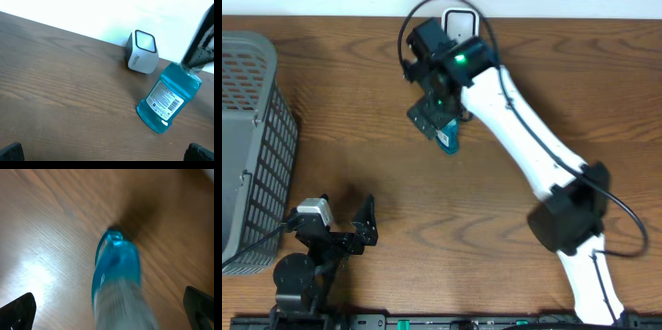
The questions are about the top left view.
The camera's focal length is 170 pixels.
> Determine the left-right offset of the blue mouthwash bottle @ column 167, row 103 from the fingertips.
12.0 cm right.
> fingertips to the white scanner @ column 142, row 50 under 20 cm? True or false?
False.
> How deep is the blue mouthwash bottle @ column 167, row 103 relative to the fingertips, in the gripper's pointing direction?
Approximately 20.2 cm.
